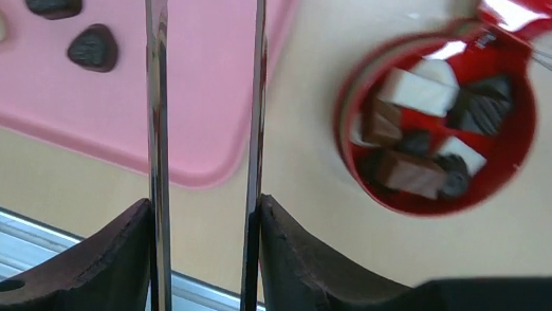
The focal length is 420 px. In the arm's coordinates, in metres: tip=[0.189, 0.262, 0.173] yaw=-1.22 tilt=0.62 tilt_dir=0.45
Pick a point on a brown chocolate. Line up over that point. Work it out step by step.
Brown chocolate: pixel (420, 176)
Where the gripper would land: (229, 127)
Offset right in the picture ≈ 0.114 m
Offset up in the picture ≈ -0.021 m
Picture right, in the arm's axes = (cos(yaw), sin(yaw)) = (cos(-1.22), sin(-1.22)) = (0.344, -0.939)
Picture up, in the arm's axes = (-sin(yaw), cos(yaw)) = (0.939, 0.344)
Move = offset right * picture right + offset up * picture up = 0.114 * (0.344, -0.939) + (-0.021) * (0.939, 0.344) = (0.019, -0.114) m
Goal = tip + move = (0.189, 0.262) + (0.019, -0.114) = (0.208, 0.148) m
Distance to move = sqrt(0.019^2 + (-0.114)^2) = 0.116 m
Lined up before moving (within 0.02 m)? 0.116 >= 0.02, so no
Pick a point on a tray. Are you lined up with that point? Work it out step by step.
Tray: pixel (22, 86)
Where the gripper would land: (229, 127)
Offset right in the picture ≈ -0.142 m
Offset up in the picture ≈ 0.030 m
Picture right, in the arm's axes = (cos(yaw), sin(yaw)) = (cos(-1.22), sin(-1.22)) = (0.344, -0.939)
Picture up, in the arm's axes = (-sin(yaw), cos(yaw)) = (0.939, 0.344)
Move = offset right * picture right + offset up * picture up = -0.142 * (0.344, -0.939) + 0.030 * (0.939, 0.344) = (-0.021, 0.144) m
Goal = tip + move = (0.189, 0.262) + (-0.021, 0.144) = (0.168, 0.406) m
Distance to move = sqrt((-0.021)^2 + 0.144^2) = 0.146 m
Lined up (within 0.02 m)? 0.146 >= 0.02, so no
